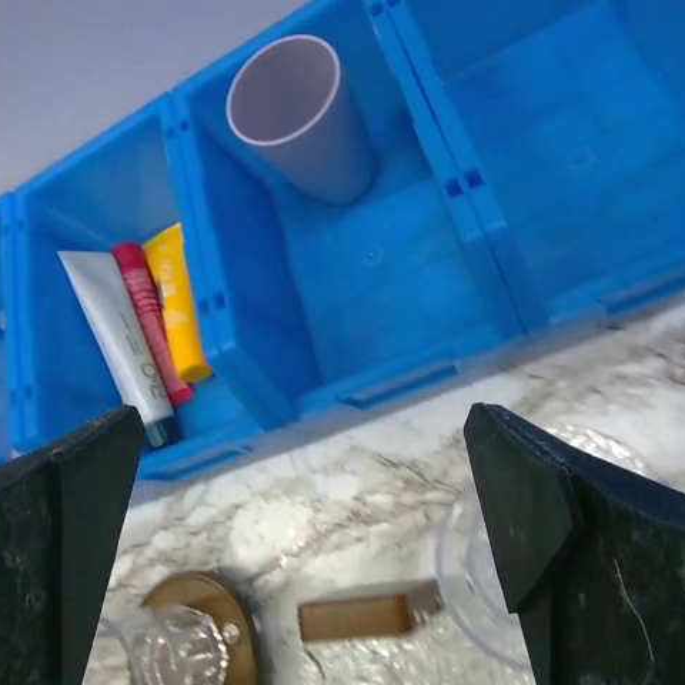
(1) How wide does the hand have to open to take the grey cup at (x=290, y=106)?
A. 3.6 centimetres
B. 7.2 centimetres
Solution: B
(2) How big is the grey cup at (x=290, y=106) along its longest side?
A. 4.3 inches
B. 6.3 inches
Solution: A
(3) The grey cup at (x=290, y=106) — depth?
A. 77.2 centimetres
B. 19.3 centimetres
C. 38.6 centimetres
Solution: C
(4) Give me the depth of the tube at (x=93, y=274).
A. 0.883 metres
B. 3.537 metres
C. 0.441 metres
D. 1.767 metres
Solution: C
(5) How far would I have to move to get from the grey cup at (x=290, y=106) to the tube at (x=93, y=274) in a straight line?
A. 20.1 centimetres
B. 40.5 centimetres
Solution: A
